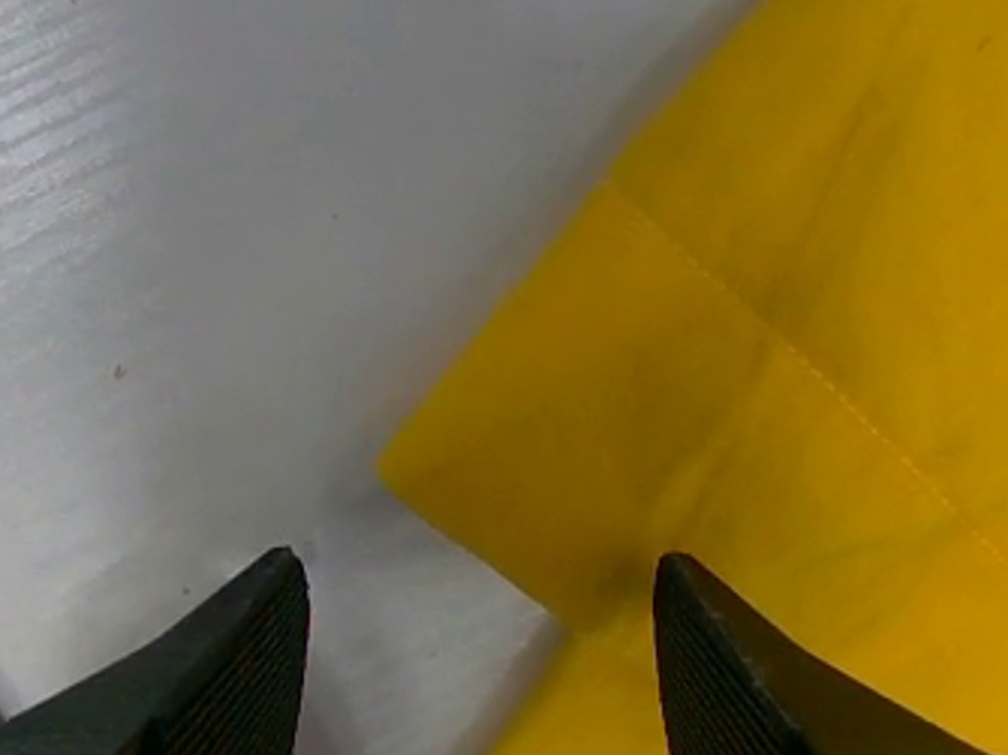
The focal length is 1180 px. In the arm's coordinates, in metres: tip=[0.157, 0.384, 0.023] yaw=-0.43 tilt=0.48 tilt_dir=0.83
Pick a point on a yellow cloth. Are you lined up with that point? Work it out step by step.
Yellow cloth: pixel (907, 335)
Spot straight below the gripper: (467, 554)
Error right in the image: about 0.055 m
Error up in the image: about 0.029 m
Image right, in the arm's axes = (cos(yaw), sin(yaw)) = (cos(-0.43), sin(-0.43)) = (0.909, -0.417)
Image up, in the arm's axes = (-sin(yaw), cos(yaw)) = (0.417, 0.909)
Move = error right * image right + error up * image up = 0.055 * (0.909, -0.417) + 0.029 * (0.417, 0.909) = (0.062, 0.003) m
Goal = tip + move = (0.157, 0.384) + (0.062, 0.003) = (0.219, 0.387) m
Length of the move = sqrt(0.062^2 + 0.003^2) = 0.062 m
Lined up (within 0.02 m)? 0.062 >= 0.02, so no
